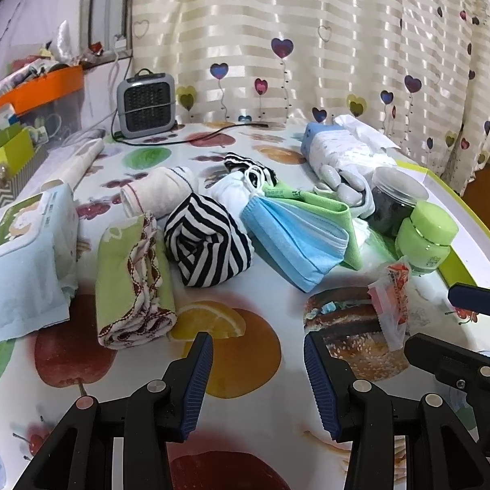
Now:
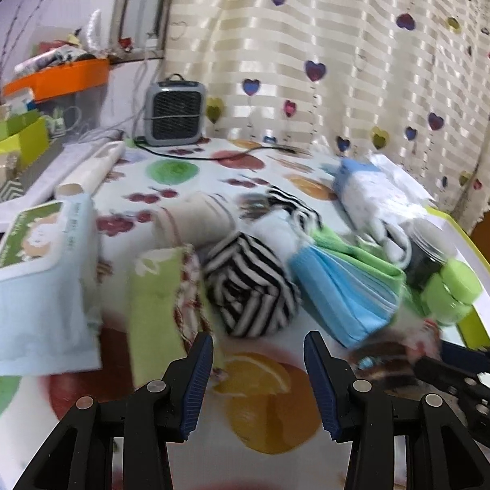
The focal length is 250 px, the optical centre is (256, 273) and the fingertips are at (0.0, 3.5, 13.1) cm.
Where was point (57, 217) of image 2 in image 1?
[37, 205]
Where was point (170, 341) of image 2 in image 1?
[124, 288]
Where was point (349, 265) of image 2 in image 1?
[296, 208]
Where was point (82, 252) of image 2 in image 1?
[56, 226]
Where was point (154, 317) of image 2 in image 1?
[116, 273]
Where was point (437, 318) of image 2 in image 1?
[409, 261]
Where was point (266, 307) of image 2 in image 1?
[215, 254]
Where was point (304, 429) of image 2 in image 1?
[259, 373]
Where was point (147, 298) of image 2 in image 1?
[111, 259]
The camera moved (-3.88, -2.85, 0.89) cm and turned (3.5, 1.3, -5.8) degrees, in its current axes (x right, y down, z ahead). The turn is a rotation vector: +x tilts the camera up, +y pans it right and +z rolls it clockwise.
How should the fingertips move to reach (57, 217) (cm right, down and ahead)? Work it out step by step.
Match in image 1: (37, 205)
Lens distortion: too large to triangulate
Depth ≈ 14.3 cm
Right of the camera ≈ -15.3 cm
Down from the camera ≈ -4.3 cm
From the fingertips = (right, down, depth) - fingertips = (-15.3, -4.3, 14.3) - (0.0, 3.5, 13.1) = (-15.3, -7.8, 1.2) cm
Between the fingers? no
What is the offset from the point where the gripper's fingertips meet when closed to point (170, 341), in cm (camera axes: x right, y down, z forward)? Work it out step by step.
Match in image 1: (124, 288)
Lens distortion: too large to triangulate
Depth ≈ 12.8 cm
Right of the camera ≈ -4.8 cm
Down from the camera ≈ 3.7 cm
From the fingertips = (right, down, depth) - fingertips = (-4.8, 3.7, 12.8) - (0.0, 3.5, 13.1) = (-4.8, 0.2, -0.3) cm
Between the fingers? maybe
